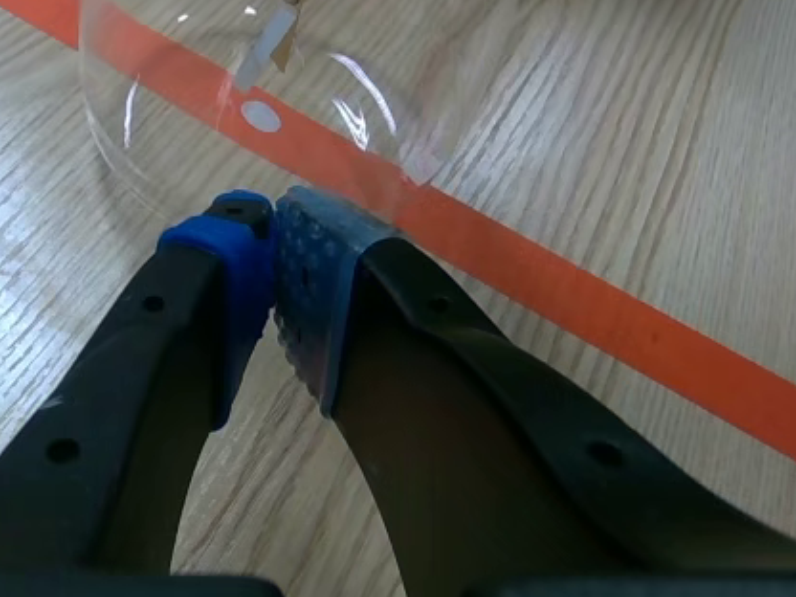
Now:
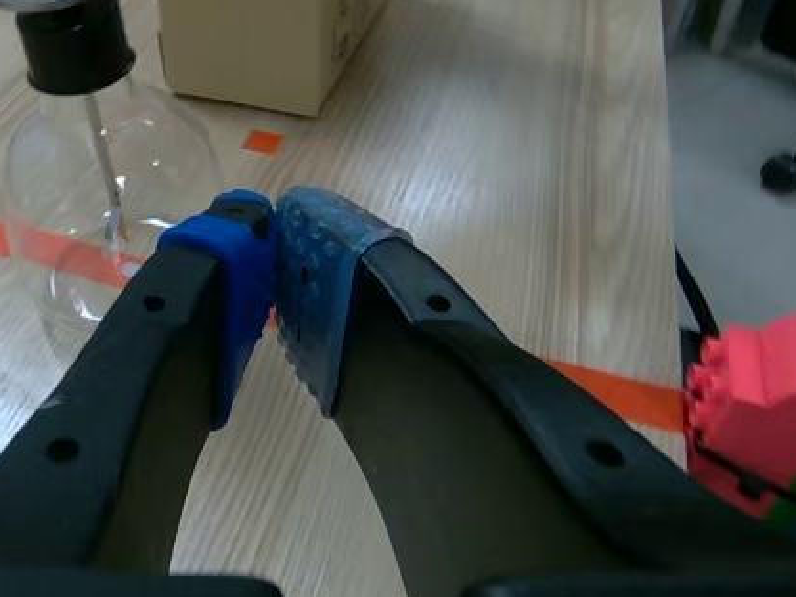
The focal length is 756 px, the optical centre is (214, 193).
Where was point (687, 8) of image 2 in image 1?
out of view
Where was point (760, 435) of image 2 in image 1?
out of view
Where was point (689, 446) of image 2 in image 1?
out of view
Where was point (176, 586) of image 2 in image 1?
on the gripper
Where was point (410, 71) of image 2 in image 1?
out of view
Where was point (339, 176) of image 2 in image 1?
[598, 51]
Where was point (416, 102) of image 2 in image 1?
out of view
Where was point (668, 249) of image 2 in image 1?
out of view
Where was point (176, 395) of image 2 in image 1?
on the gripper
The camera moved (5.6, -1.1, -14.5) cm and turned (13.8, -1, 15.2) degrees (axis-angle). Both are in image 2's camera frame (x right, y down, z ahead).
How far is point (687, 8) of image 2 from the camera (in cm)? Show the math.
In image 1: out of view, so can't triangulate
Depth ≈ 178.6 cm
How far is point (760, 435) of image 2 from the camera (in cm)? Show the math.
In image 1: out of view, so can't triangulate
Depth ≈ 24.6 cm
